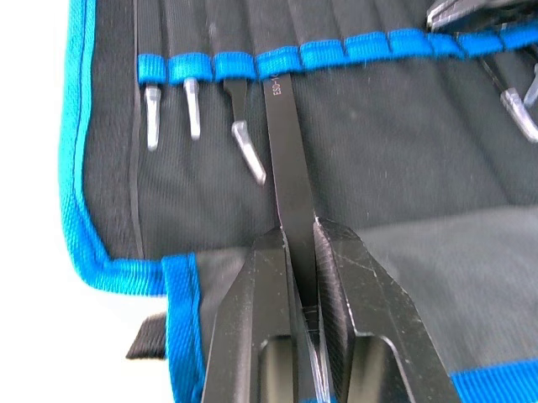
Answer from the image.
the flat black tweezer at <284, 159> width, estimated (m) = 0.010
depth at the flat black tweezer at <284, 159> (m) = 0.104
